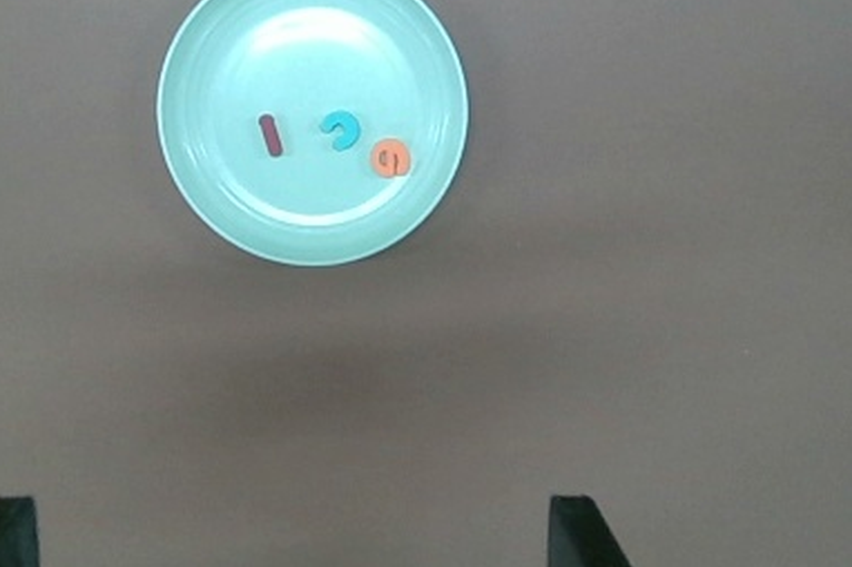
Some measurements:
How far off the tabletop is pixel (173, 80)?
2.0 centimetres.
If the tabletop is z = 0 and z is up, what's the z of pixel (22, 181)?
0.0 centimetres.
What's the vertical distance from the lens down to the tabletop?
57.4 centimetres.
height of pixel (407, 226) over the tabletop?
1.9 centimetres.
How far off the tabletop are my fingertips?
42.1 centimetres.
